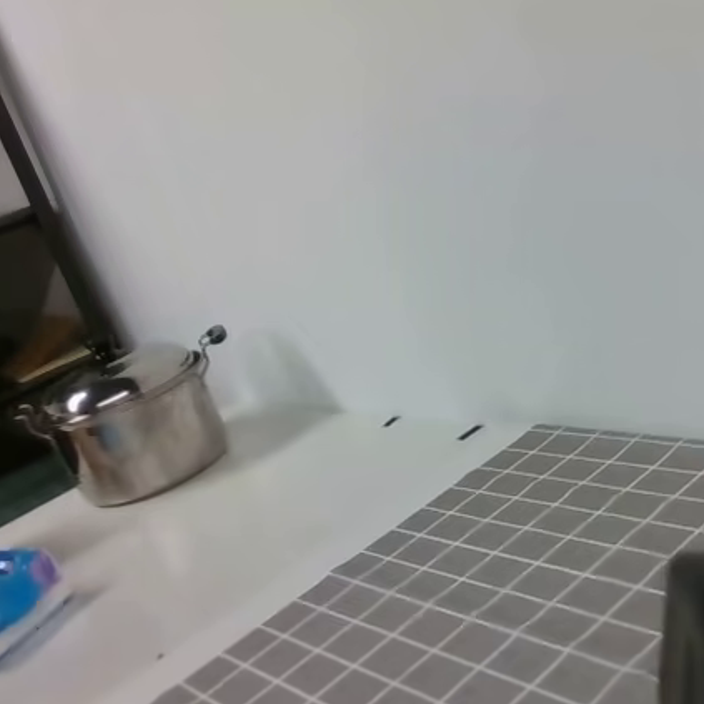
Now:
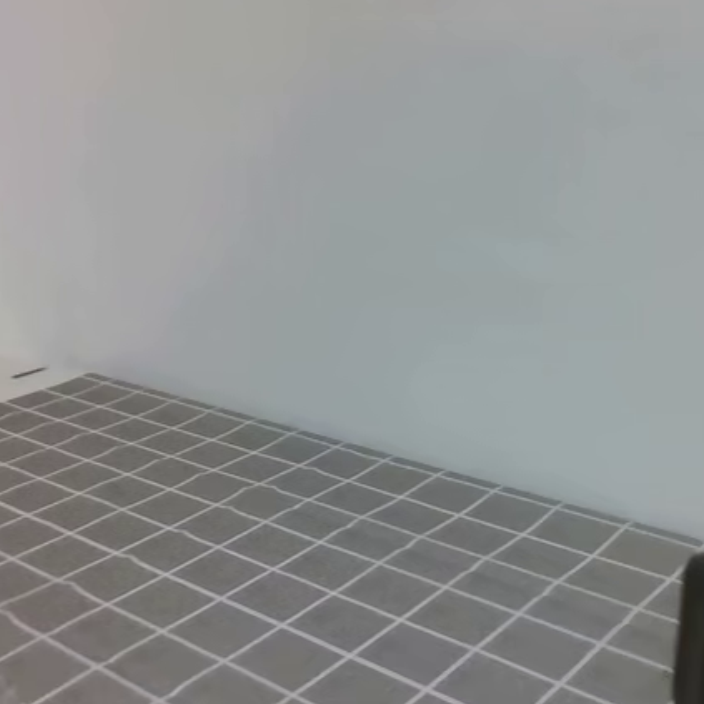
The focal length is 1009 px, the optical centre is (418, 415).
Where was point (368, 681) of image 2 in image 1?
out of view
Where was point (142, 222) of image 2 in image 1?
[578, 282]
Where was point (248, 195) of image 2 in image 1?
[698, 240]
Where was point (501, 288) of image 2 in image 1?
out of view
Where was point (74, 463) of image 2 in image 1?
[587, 517]
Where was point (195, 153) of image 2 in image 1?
[633, 212]
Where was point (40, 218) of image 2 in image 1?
[468, 296]
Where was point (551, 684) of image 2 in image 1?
out of view
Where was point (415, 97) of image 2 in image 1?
out of view
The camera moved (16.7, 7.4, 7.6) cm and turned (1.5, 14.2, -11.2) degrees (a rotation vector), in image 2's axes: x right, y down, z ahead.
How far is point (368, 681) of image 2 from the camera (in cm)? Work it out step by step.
Match in image 1: out of view, so can't triangulate
Estimated depth: about 47.6 cm
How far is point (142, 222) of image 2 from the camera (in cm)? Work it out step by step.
Match in image 1: (578, 282)
Lens distortion: small
Corrected for the turn = (578, 282) rotated by (-1.5, -14.2, 11.2) degrees = (348, 319)
Parallax in x = 348 - 142 = 206 px
Pixels from centre = 348 - 418 = -70 px
Depth = (focal length * move right - pixels from centre * move ahead) / parallax = (1009 * 16.7 - (-70) * 7.6) / 206 = (16850.3 - (-532)) / 206 = 17382.3 / 206 = 84.4 cm
